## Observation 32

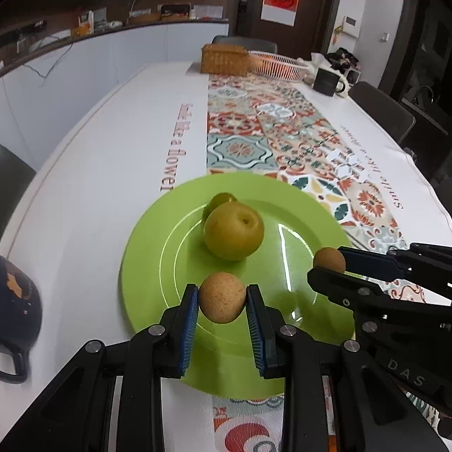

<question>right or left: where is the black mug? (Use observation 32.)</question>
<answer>right</answer>
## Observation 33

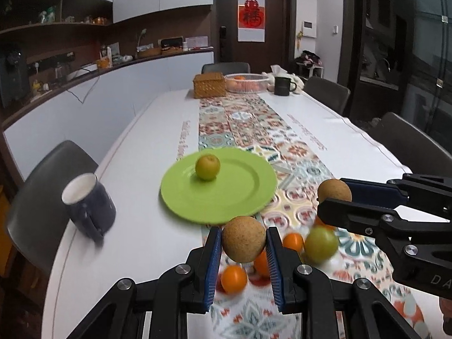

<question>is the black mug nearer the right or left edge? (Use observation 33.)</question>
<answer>left</answer>
